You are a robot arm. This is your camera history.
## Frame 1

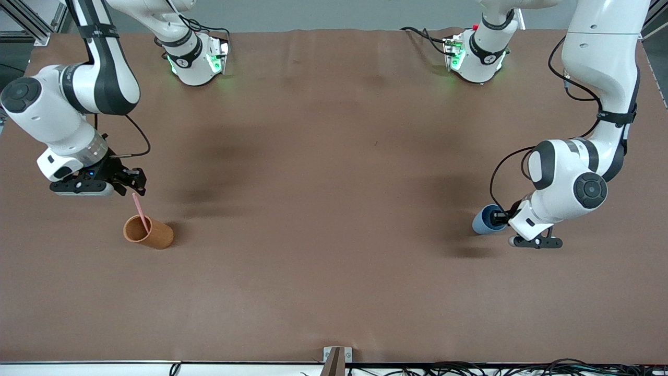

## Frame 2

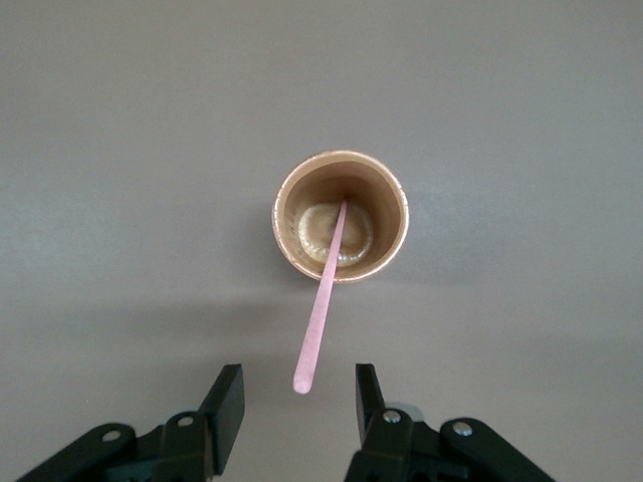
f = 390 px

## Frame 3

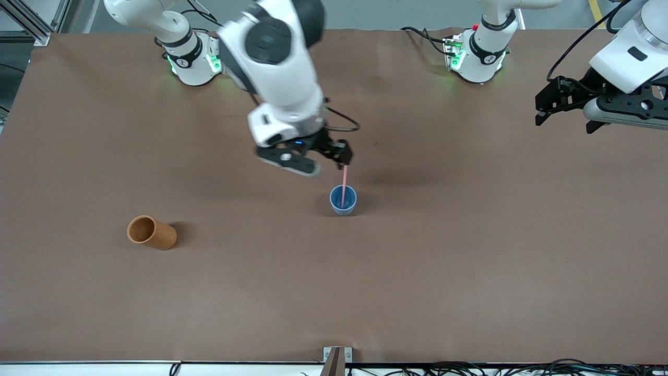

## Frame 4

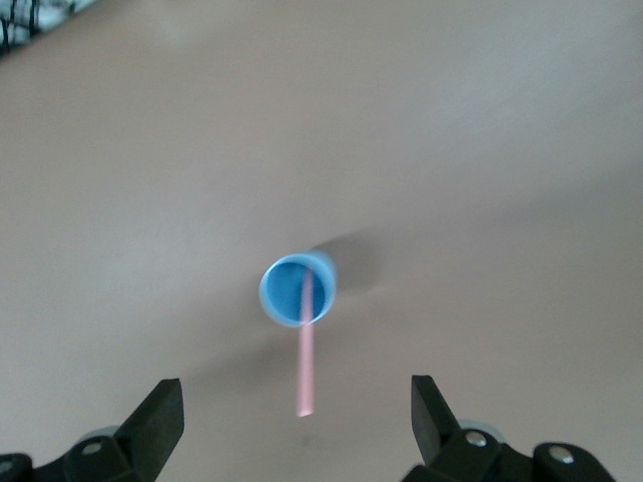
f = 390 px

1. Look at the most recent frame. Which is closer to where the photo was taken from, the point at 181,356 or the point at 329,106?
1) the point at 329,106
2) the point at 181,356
1
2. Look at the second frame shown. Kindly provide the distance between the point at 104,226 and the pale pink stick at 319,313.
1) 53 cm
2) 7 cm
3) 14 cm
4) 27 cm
4
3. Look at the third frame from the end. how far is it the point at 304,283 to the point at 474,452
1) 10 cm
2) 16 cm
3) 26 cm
3
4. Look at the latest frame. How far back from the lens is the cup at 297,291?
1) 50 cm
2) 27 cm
1
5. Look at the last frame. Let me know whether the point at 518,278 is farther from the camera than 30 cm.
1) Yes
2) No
1
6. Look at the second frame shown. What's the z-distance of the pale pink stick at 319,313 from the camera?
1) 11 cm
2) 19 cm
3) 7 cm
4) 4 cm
2
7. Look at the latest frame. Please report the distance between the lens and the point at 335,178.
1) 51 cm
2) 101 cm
1
